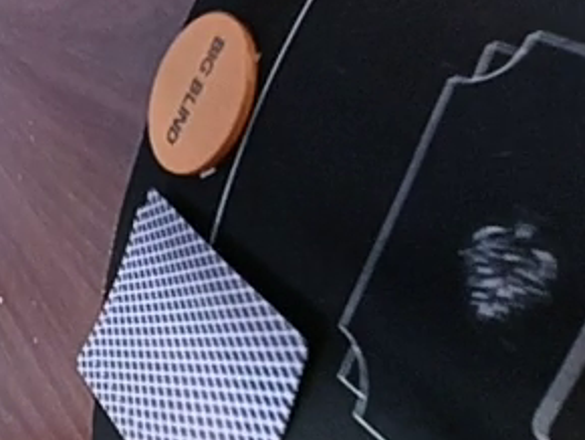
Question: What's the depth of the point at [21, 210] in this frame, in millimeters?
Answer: Its depth is about 301mm.

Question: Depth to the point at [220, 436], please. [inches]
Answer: 6.7in or so.

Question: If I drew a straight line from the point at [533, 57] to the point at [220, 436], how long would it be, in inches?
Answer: Approximately 4.6in.

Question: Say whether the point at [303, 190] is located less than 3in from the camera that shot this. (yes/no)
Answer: No

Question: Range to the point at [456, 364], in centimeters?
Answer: Estimated at 12.6cm.

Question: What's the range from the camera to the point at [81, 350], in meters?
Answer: Somewhere near 0.222m.

